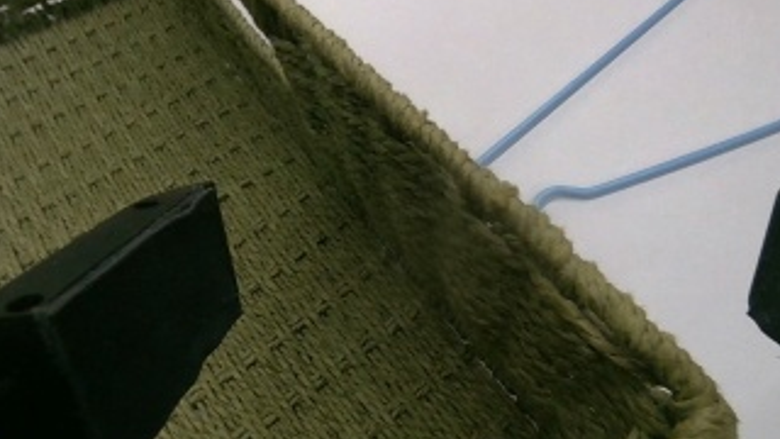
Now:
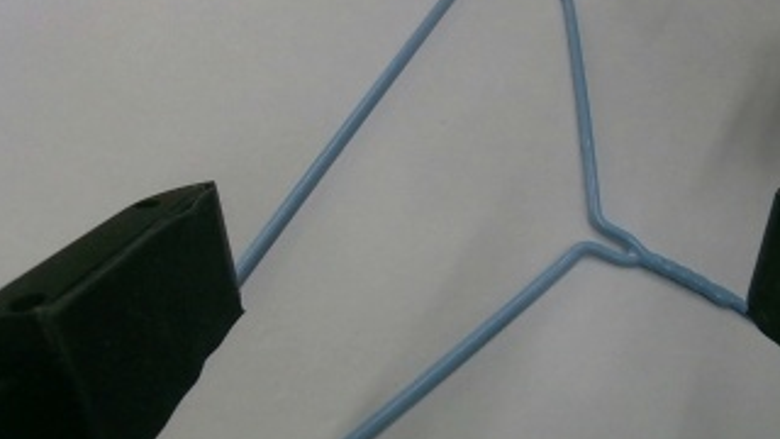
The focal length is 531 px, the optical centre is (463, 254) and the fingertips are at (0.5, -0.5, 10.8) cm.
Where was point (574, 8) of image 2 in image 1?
out of view
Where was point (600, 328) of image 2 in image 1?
out of view
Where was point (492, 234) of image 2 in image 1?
[733, 98]
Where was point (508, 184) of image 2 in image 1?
[748, 74]
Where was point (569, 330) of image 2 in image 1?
[779, 159]
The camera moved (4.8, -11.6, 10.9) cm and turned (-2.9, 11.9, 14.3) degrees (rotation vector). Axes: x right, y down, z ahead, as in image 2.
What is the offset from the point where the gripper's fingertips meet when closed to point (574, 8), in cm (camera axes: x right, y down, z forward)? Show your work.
Same point in image 1: out of view, so can't triangulate
Depth by eye ≈ 24.9 cm
Right of the camera = (x - centre x) * depth / focal length = (574 - 463) * 24.9 / 531 = 5.2 cm
Down from the camera = (y - centre y) * depth / focal length = (8 - 254) * 24.9 / 531 = -11.5 cm
Offset = (right, down, depth) - fingertips = (5.2, -11.5, 24.9) - (0.5, -0.5, 10.8) = (4.7, -11.0, 14.1) cm
Would the fingertips close on that exact spot? no
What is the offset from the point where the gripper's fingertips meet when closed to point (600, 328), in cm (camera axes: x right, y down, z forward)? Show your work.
Same point in image 1: out of view, so can't triangulate
Depth by eye ≈ 17.5 cm
Right of the camera = (x - centre x) * depth / focal length = (600 - 463) * 17.5 / 531 = 4.5 cm
Down from the camera = (y - centre y) * depth / focal length = (328 - 254) * 17.5 / 531 = 2.4 cm
Offset = (right, down, depth) - fingertips = (4.5, 2.4, 17.5) - (0.5, -0.5, 10.8) = (4.0, 2.9, 6.7) cm
Would the fingertips close on that exact spot? no
